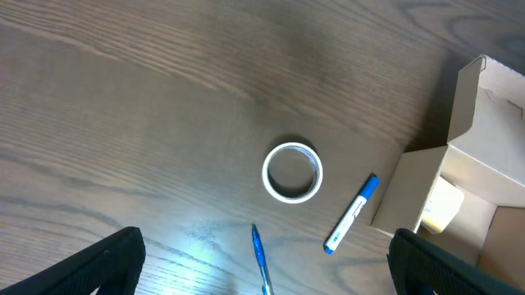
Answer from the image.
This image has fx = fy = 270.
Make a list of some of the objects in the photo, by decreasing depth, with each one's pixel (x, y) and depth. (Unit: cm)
blue and white marker: [352, 212]; 41.0 cm
blue pen: [255, 234]; 40.1 cm
white tape roll: [316, 184]; 40.1 cm
open cardboard box: [483, 155]; 35.5 cm

